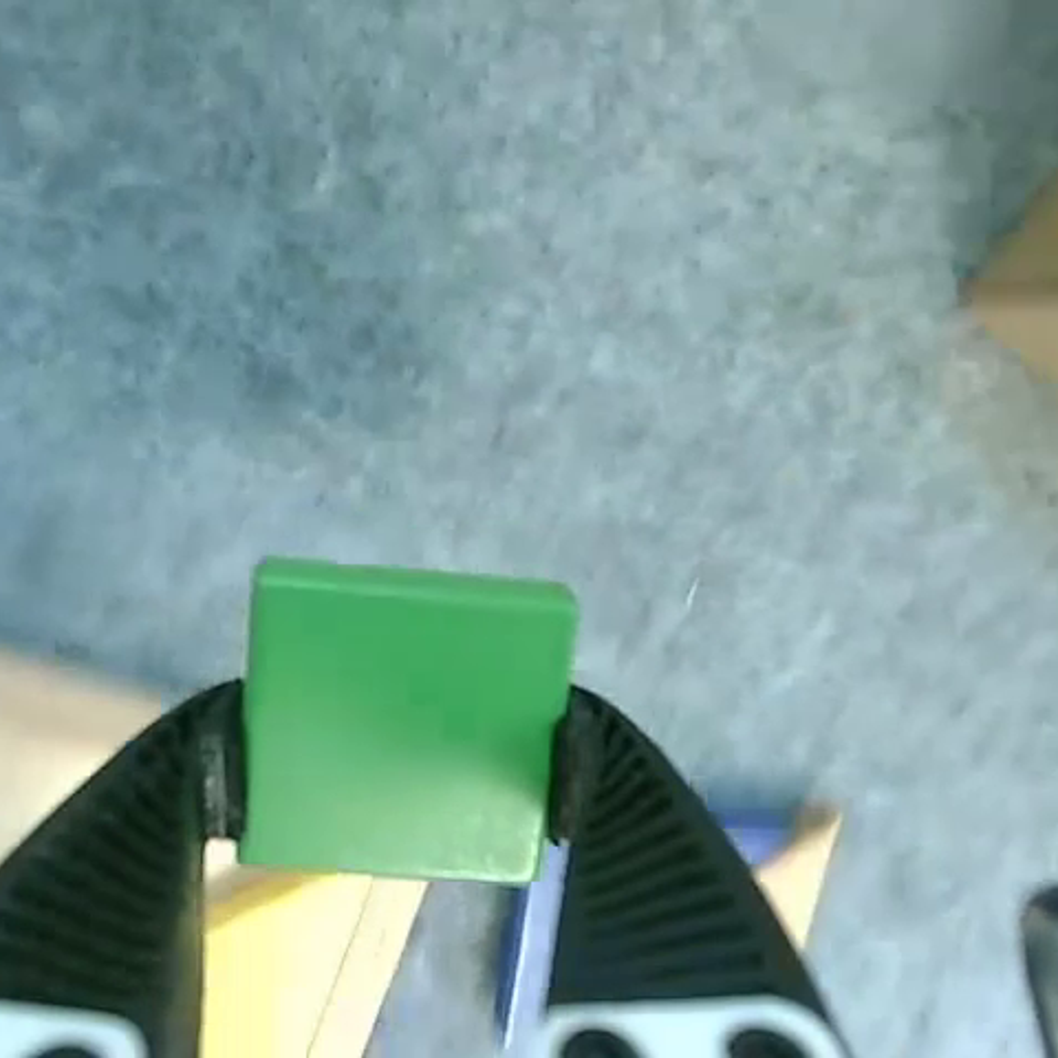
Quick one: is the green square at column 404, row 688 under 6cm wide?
Yes.
